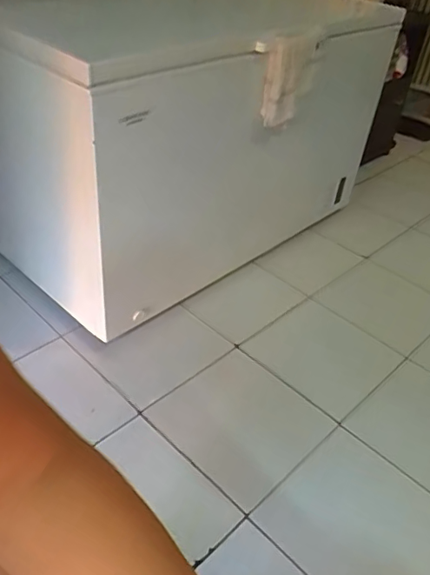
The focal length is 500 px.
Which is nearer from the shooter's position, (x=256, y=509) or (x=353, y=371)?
(x=256, y=509)

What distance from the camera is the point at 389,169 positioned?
246.7cm

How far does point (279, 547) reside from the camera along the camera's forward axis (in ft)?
3.609

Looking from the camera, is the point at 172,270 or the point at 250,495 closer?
the point at 250,495

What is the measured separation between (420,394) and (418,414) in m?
0.061

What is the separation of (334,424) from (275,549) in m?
0.373

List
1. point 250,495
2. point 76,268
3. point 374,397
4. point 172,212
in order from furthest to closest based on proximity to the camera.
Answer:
point 172,212 > point 374,397 > point 76,268 > point 250,495

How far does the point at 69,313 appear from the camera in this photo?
149.9 centimetres

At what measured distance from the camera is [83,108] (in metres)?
1.078

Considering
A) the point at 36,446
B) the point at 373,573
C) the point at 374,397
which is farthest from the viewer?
the point at 374,397

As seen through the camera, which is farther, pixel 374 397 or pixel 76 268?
pixel 374 397

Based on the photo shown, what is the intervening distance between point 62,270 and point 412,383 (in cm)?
111.1

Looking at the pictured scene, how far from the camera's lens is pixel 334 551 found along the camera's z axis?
1.110 metres

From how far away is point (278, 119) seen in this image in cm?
139.1

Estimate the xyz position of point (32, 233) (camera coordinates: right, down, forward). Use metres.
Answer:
(-0.530, -0.156, 1.441)

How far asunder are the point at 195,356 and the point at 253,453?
349 mm

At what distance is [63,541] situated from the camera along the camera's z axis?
285mm

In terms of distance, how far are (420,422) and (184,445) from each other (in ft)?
2.434

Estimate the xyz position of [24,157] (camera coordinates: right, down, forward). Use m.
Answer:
(-0.509, -0.345, 1.332)

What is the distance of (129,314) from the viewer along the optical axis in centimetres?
146.8

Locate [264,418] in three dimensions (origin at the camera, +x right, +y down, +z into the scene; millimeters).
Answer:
(135, 361, 1373)

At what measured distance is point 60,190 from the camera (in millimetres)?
1275

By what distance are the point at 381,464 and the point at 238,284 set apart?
76.8cm
